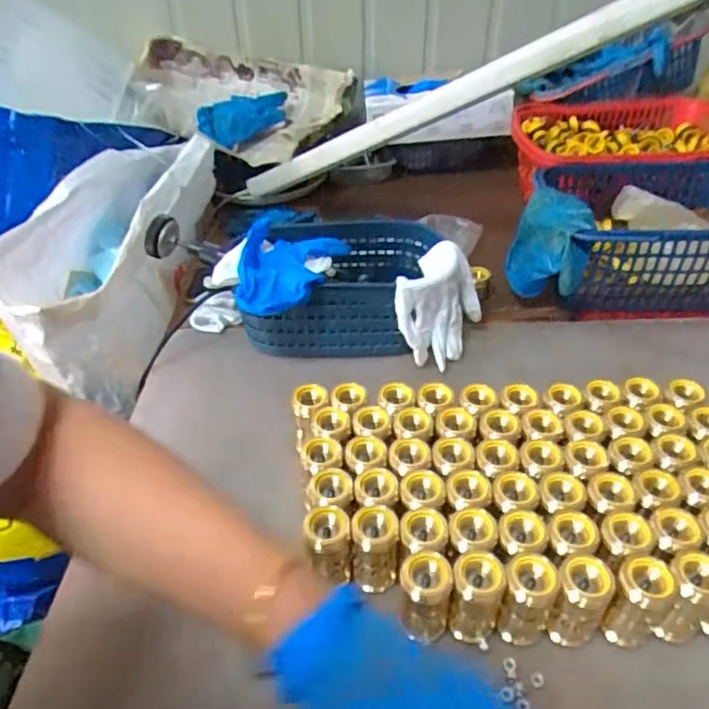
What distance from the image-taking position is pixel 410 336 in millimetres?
559

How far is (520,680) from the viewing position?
355mm

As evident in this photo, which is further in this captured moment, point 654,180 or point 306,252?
point 654,180

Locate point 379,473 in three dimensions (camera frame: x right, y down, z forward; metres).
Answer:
(0.018, 0.086, 0.414)

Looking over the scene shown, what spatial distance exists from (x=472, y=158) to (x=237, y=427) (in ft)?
2.015

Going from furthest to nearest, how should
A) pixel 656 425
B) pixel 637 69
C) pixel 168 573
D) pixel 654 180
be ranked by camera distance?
pixel 637 69
pixel 654 180
pixel 656 425
pixel 168 573

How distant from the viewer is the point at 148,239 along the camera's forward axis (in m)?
0.595

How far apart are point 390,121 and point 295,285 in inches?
10.80

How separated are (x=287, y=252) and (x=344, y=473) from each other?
25.2 centimetres

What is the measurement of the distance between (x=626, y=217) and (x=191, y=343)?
1.599ft

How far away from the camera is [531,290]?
2.080ft

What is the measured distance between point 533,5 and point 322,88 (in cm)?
36.6

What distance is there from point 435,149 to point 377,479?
63.8 centimetres

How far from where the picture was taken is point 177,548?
0.932ft

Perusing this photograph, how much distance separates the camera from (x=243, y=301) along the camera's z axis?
53.9 cm

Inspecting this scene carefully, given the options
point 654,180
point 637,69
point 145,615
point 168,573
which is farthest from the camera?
point 637,69

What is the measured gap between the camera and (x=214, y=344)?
0.636 m

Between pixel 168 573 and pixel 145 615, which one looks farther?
pixel 145 615

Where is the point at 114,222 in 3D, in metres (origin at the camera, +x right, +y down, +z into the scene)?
(-0.302, -0.167, 0.726)

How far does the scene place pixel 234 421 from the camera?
0.540 metres

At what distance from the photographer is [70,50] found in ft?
2.733

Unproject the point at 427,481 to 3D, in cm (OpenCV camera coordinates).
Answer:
(5.2, 9.1, 41.0)

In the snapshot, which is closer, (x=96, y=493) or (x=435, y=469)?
(x=96, y=493)
